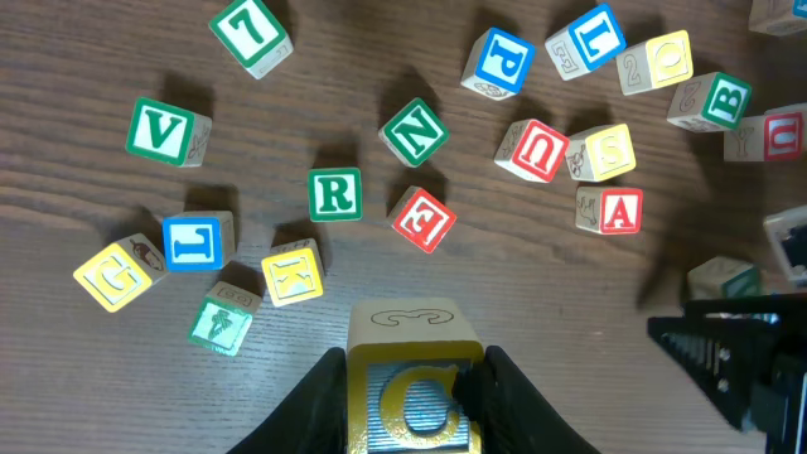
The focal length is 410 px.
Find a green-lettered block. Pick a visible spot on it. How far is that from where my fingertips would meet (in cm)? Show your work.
Where the fingertips would meet: pixel (402, 372), depth ≈ 9.5 cm
Green-lettered block: pixel (412, 134), depth ≈ 23.7 cm
Ahead = object depth - fingertip depth = 23.7 - 9.5 = 14.2 cm
Right of the fingertips ≈ 0.5 cm
Down from the fingertips ≈ -8.7 cm
Straight-line distance = √(ahead² + right² + down²) = √(14.2² + 0.5² + (-8.7)²) = 16.7 cm
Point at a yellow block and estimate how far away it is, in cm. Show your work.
Location: (110, 276)
Edges: (93, 257), (131, 299)
Size in the image = √((131 - 93)² + (299 - 257)²) = 57 px
Physical size ≈ 3.0 cm
Depth = focal length · physical size / size in the image = 410 · 3.0 / 57 = 21.6 cm
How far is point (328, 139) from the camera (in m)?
0.259
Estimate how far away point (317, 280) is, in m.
0.242
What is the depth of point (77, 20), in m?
0.228
